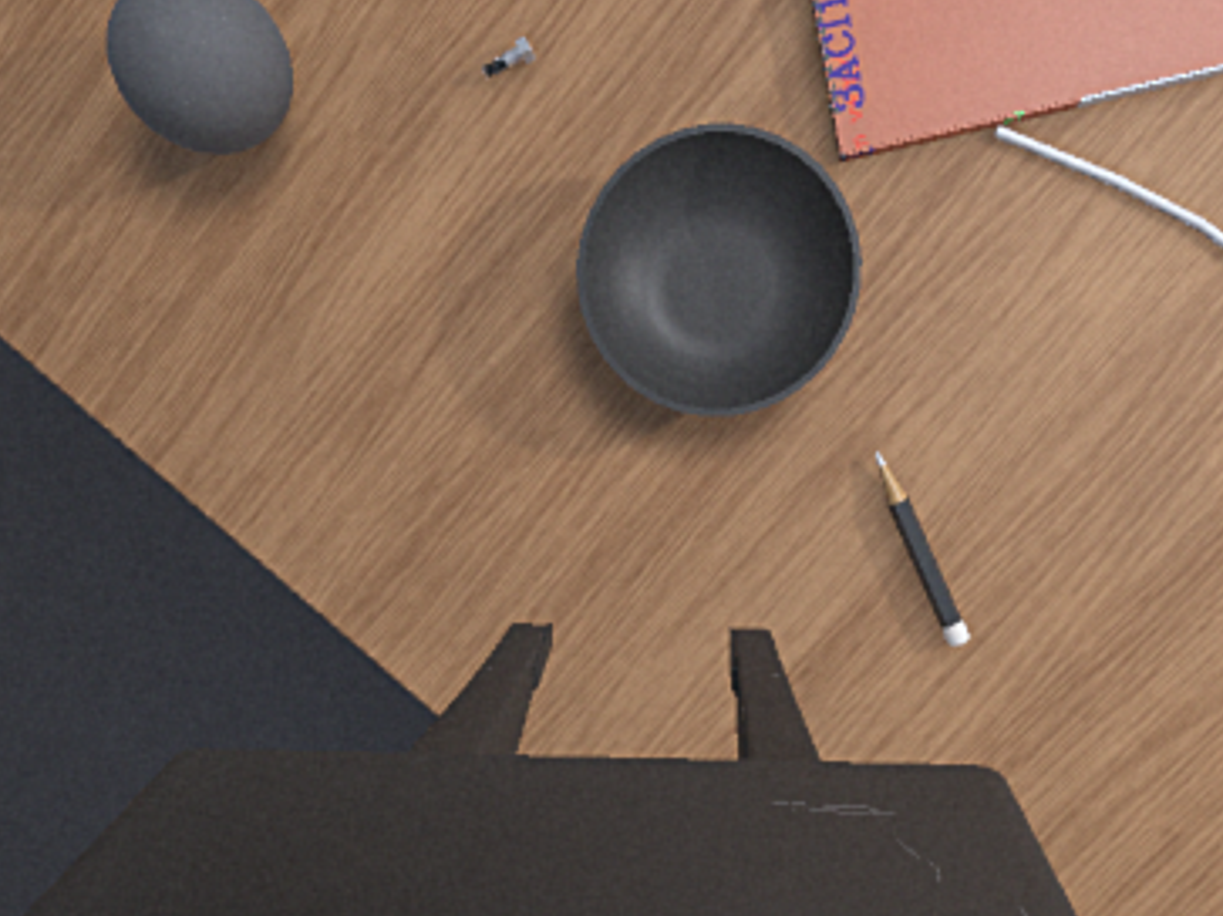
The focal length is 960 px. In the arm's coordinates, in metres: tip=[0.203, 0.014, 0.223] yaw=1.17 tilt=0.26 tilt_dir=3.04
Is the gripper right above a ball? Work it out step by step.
Ball: at (200, 62)
Where the gripper would land: (718, 531)
Error right in the image ≈ -0.194 m
Error up in the image ≈ 0.174 m
Image right, in the arm's axes = (cos(yaw), sin(yaw)) = (cos(1.17), sin(1.17)) = (0.390, 0.921)
Image up, in the arm's axes = (-sin(yaw), cos(yaw)) = (-0.921, 0.390)
Move = error right · image right + error up · image up = -0.194 · (0.390, 0.921) + 0.174 · (-0.921, 0.390) = (-0.236, -0.111) m
New position = tip + move = (0.203, 0.014) + (-0.236, -0.111) = (-0.033, -0.097) m
Length of the move = √((-0.236)² + (-0.111)²) = 0.261 m
Lined up (within 0.02 m)? 0.261 ≥ 0.02, so no
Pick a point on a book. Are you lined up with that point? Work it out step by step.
Book: at (1029, 15)
Where the gripper would land: (718, 531)
Error right in the image ≈ 0.119 m
Error up in the image ≈ 0.210 m
Image right, in the arm's axes = (cos(yaw), sin(yaw)) = (cos(1.17), sin(1.17)) = (0.390, 0.921)
Image up, in the arm's axes = (-sin(yaw), cos(yaw)) = (-0.921, 0.390)
Move = error right · image right + error up · image up = 0.119 · (0.390, 0.921) + 0.210 · (-0.921, 0.390) = (-0.147, 0.191) m
New position = tip + move = (0.203, 0.014) + (-0.147, 0.191) = (0.056, 0.205) m
Length of the move = √((-0.147)² + 0.191²) = 0.241 m
Lined up (within 0.02 m)? 0.241 ≥ 0.02, so no
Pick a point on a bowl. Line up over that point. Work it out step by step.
Bowl: at (719, 271)
Where the gripper would land: (718, 531)
Error right in the image ≈ -0.002 m
Error up in the image ≈ 0.111 m
Image right, in the arm's axes = (cos(yaw), sin(yaw)) = (cos(1.17), sin(1.17)) = (0.390, 0.921)
Image up, in the arm's axes = (-sin(yaw), cos(yaw)) = (-0.921, 0.390)
Move = error right · image right + error up · image up = -0.002 · (0.390, 0.921) + 0.111 · (-0.921, 0.390) = (-0.103, 0.041) m
New position = tip + move = (0.203, 0.014) + (-0.103, 0.041) = (0.100, 0.055) m
Length of the move = √((-0.103)² + 0.041²) = 0.111 m
Already lined up (within 0.02 m)? 0.111 ≥ 0.02, so no
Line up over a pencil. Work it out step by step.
Pencil: at (924, 560)
Where the gripper would land: (718, 531)
Error right in the image ≈ 0.089 m
Error up in the image ≈ -0.009 m
Image right, in the arm's axes = (cos(yaw), sin(yaw)) = (cos(1.17), sin(1.17)) = (0.390, 0.921)
Image up, in the arm's axes = (-sin(yaw), cos(yaw)) = (-0.921, 0.390)
Move = error right · image right + error up · image up = 0.089 · (0.390, 0.921) + (-0.009) · (-0.921, 0.390) = (0.043, 0.078) m
New position = tip + move = (0.203, 0.014) + (0.043, 0.078) = (0.246, 0.092) m
Length of the move = √(0.043² + 0.078²) = 0.089 m
Already lined up (within 0.02 m)? 0.089 ≥ 0.02, so no
